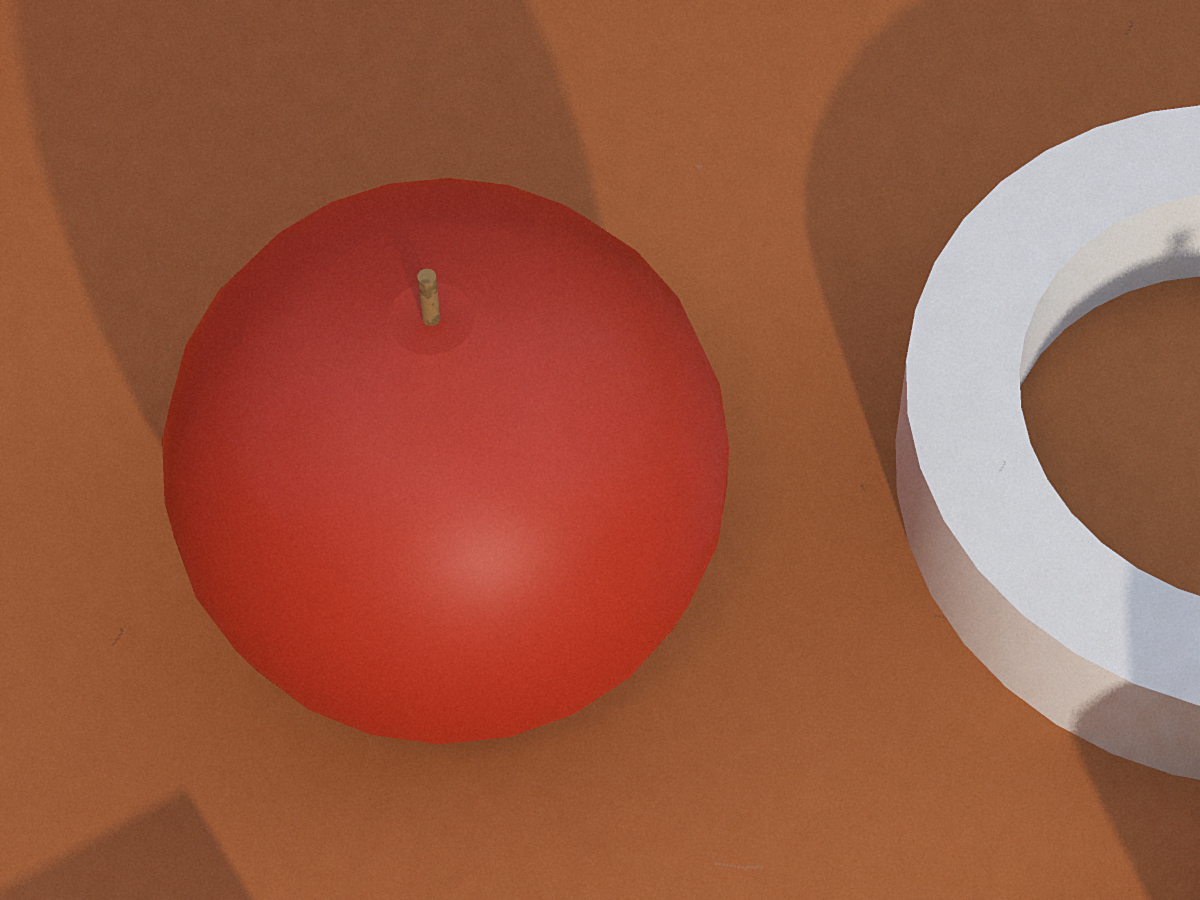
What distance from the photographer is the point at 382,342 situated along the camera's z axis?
42.1 centimetres

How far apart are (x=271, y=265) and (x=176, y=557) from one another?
0.072 m

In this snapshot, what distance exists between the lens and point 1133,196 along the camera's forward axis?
0.495 m

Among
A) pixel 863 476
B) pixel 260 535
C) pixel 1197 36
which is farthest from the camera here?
pixel 1197 36

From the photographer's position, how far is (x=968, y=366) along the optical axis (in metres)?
0.479

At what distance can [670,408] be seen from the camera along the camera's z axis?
0.431m

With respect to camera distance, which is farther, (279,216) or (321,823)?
(279,216)

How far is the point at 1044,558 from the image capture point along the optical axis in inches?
18.17

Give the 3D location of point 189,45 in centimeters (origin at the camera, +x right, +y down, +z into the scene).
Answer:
(-7.2, -7.1, 54.4)

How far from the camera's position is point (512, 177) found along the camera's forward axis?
0.528 meters

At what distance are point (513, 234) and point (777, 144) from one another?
109 mm

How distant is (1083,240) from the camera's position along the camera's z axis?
49.1 cm

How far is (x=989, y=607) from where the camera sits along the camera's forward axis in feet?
1.526

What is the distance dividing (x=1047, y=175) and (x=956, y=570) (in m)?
0.071

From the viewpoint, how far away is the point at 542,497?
0.418m

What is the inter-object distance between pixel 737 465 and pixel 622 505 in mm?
77

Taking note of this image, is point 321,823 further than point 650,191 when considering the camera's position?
No

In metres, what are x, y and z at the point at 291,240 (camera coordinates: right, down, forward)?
(-0.044, -0.030, 0.441)

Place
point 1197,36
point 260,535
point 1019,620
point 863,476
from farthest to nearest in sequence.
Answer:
point 1197,36 > point 863,476 > point 1019,620 > point 260,535

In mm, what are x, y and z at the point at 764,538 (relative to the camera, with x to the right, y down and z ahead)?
(26, 14, 491)

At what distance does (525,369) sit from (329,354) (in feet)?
0.088

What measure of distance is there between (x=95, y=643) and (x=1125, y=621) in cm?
15.9
